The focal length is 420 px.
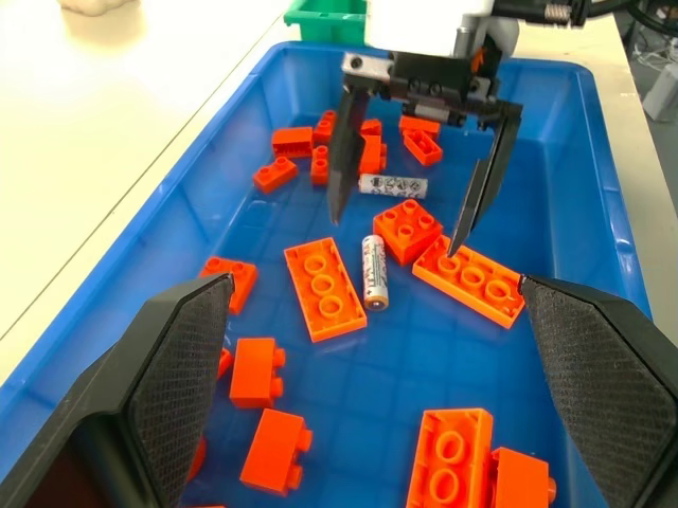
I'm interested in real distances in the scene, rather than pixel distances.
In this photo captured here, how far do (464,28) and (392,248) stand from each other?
133 millimetres

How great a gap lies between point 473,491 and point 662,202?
0.232 meters

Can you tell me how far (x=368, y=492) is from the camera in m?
0.172

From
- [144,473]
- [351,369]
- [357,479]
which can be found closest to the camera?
[144,473]

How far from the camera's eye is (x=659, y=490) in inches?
2.48

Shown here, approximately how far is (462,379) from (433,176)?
0.484 feet

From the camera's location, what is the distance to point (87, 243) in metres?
0.282

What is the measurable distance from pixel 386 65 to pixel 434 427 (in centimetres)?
16.5

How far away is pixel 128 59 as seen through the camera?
46.9 cm

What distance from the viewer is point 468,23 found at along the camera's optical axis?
0.132m

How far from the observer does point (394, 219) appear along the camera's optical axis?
0.247 meters

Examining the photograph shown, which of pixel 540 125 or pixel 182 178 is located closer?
pixel 182 178

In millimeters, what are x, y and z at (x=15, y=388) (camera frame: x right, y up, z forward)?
(-117, -48, 149)

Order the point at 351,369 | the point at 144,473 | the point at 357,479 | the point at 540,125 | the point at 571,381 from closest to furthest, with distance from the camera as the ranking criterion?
the point at 144,473
the point at 571,381
the point at 357,479
the point at 351,369
the point at 540,125

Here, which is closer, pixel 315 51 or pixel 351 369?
pixel 351 369

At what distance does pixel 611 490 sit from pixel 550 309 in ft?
0.112

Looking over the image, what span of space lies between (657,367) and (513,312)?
156 millimetres

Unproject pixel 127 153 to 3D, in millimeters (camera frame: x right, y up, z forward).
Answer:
(-178, 86, 348)

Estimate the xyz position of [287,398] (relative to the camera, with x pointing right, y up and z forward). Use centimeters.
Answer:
(-2.5, -6.9, 20.1)

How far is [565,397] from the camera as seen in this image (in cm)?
8.4

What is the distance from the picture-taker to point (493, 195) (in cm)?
20.8

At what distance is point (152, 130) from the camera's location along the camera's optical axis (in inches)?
14.49

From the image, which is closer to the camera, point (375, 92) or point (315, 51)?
point (375, 92)
